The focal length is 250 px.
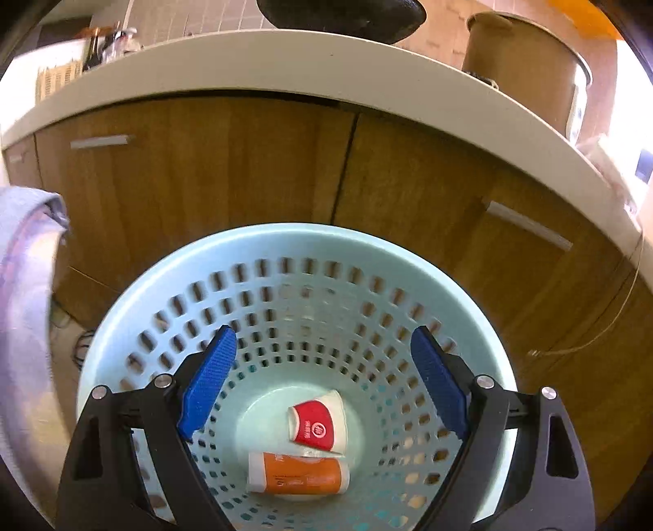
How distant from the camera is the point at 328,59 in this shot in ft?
0.458

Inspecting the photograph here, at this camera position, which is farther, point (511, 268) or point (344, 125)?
point (511, 268)

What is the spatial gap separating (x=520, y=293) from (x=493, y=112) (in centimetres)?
23.0

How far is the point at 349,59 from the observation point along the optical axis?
0.138 metres

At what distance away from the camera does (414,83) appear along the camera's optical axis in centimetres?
14.1

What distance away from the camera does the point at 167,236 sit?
28.8cm

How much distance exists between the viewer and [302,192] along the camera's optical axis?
229 mm

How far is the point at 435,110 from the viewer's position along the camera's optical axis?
0.493 ft

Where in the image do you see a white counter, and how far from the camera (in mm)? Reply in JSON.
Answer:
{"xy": [285, 61], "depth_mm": 143}

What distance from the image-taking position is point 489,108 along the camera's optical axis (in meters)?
0.137

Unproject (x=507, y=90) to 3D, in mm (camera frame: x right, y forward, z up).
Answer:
(231, 196, 224)

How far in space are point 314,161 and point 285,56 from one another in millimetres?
98

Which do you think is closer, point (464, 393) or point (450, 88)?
point (464, 393)

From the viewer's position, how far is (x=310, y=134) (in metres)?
0.193

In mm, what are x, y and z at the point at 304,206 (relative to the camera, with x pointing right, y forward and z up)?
(-20, 238, 57)

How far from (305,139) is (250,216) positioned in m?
0.101

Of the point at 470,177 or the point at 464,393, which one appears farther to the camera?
the point at 470,177

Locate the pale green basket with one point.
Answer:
(294, 244)

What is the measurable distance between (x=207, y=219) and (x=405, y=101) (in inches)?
9.24
